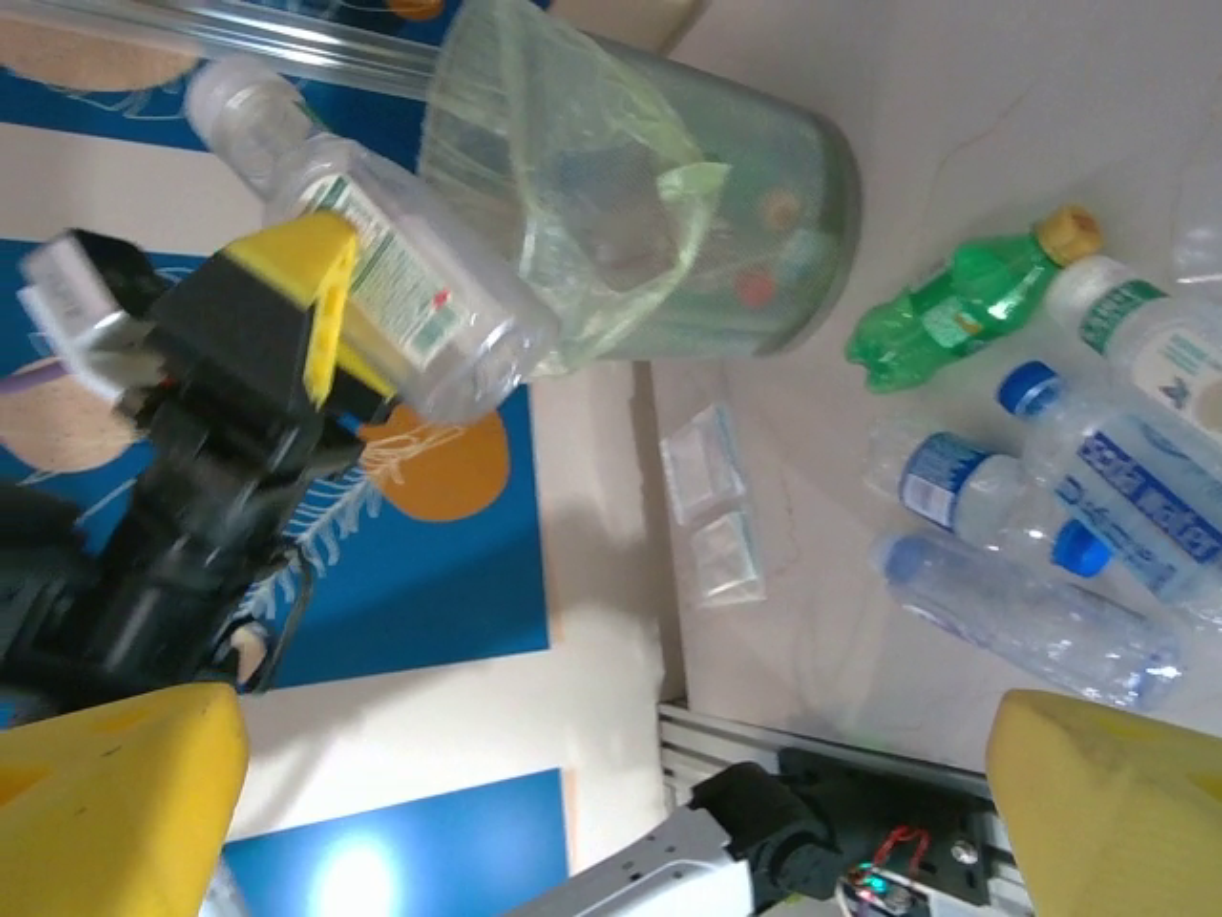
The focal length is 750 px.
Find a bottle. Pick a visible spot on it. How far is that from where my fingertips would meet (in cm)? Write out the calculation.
Where the fingertips would meet: at (617, 727), depth ≈ 9.4 cm
Bottle: at (982, 295), depth ≈ 42.6 cm
Forward = object depth - fingertip depth = 42.6 - 9.4 = 33.2 cm
Right of the fingertips ≈ 21.3 cm
Down from the fingertips ≈ -12.7 cm
Total distance = √(forward² + right² + down²) = √(33.2² + 21.3² + (-12.7)²) = 41.4 cm
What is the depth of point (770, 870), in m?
0.481
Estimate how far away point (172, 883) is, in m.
0.081
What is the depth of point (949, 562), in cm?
46.2
